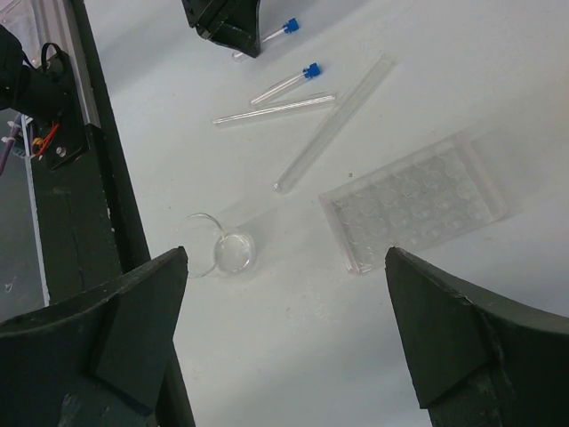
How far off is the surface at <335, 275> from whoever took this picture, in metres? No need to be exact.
0.33
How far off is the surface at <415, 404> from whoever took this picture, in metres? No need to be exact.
0.28
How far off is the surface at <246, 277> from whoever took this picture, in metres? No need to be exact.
0.36
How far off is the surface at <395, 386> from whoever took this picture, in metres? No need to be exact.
0.29
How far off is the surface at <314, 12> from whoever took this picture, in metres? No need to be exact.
0.40
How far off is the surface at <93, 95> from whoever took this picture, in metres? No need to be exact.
0.52
